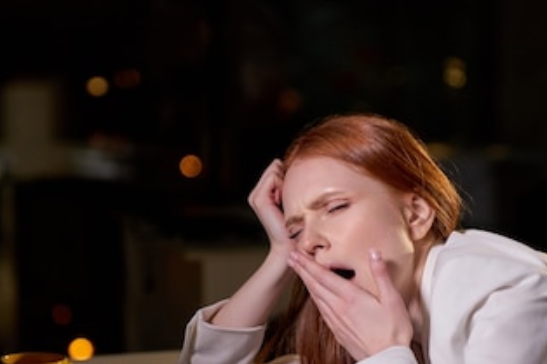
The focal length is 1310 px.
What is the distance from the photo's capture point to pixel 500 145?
16.9 feet

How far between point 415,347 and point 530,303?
0.95 ft

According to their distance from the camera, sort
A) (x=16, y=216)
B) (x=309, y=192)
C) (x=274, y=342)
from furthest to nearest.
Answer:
(x=16, y=216), (x=274, y=342), (x=309, y=192)

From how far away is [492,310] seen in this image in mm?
1338

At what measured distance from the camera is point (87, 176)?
4.62 metres

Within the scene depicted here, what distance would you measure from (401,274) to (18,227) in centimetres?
324

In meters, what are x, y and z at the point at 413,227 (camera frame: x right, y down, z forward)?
(0.17, 0.05, 1.55)

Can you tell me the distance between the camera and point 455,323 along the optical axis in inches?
54.1

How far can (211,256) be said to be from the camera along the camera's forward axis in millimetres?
4044

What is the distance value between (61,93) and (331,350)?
3.03 metres

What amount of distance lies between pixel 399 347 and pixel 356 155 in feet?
0.87

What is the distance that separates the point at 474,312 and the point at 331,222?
0.73 ft

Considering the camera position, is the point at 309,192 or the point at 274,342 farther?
the point at 274,342

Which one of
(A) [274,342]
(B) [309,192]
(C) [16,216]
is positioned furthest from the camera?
(C) [16,216]

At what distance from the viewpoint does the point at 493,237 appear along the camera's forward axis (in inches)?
58.7

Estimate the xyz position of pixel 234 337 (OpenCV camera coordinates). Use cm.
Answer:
(-5, 20, 172)

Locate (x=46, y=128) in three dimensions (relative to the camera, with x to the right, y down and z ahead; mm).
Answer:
(-789, -188, 4539)

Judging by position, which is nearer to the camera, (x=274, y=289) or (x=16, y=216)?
(x=274, y=289)

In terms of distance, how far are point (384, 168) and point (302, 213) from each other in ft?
0.36

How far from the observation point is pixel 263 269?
170cm

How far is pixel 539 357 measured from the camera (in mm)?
1310

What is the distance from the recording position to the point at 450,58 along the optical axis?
5031mm
